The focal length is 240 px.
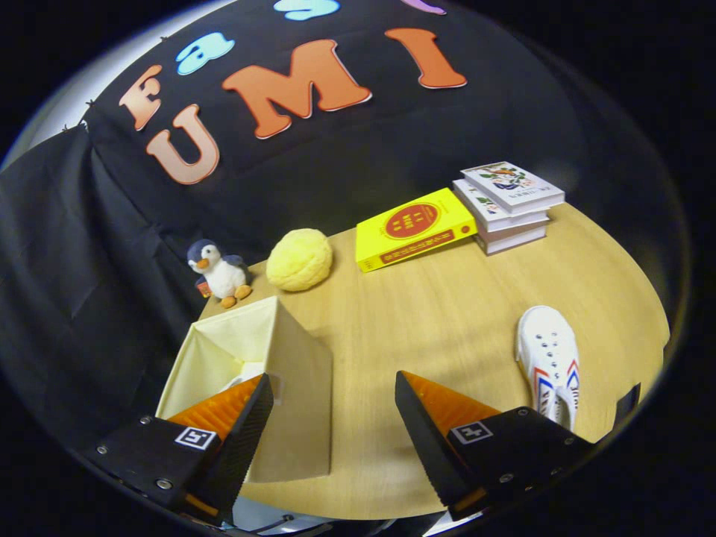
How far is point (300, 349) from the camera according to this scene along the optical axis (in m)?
0.288

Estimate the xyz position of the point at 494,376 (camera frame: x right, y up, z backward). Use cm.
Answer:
(18.4, -15.7, -25.6)

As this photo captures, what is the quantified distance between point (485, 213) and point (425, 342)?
29.5 centimetres

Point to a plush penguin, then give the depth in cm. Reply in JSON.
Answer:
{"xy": [218, 272], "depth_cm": 59.4}

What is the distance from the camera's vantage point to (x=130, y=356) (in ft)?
1.929

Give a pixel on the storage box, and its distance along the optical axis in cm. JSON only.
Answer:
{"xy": [292, 373], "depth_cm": 24.7}

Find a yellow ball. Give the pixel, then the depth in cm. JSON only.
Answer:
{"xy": [300, 259], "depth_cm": 50.5}

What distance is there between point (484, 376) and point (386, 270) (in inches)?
12.24

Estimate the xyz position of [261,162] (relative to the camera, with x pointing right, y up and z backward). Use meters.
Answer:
(-0.284, 0.375, -0.643)

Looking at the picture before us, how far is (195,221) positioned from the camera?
0.784 meters

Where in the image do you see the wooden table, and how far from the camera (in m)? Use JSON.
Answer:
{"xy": [441, 313], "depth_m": 0.375}

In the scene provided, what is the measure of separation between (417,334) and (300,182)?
0.595m

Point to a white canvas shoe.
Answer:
(550, 362)

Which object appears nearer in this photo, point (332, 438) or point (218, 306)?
point (332, 438)

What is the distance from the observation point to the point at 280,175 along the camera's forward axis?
2.213 ft

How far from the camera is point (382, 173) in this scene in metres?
0.664

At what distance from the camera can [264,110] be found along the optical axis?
1.697ft

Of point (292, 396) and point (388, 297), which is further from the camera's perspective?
point (388, 297)

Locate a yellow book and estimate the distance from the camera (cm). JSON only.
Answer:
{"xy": [415, 227], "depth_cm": 49.7}

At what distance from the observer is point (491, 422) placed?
68 mm

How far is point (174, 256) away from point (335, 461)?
1.039m

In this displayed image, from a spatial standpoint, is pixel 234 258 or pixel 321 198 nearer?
pixel 234 258

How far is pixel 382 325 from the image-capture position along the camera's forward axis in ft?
1.306
